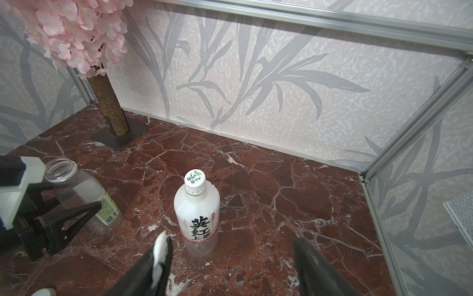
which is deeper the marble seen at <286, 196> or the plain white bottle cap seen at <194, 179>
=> the marble
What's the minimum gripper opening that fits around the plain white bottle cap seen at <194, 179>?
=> 2.9 centimeters
